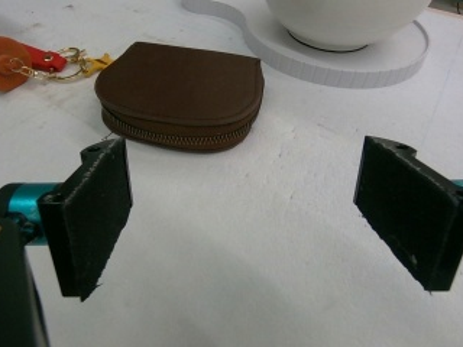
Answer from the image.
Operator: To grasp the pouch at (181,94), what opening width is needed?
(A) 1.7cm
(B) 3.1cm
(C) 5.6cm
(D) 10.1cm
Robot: D
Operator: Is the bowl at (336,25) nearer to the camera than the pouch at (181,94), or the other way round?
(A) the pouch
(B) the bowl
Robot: A
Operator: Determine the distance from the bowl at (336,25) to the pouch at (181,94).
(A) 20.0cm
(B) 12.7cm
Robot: B
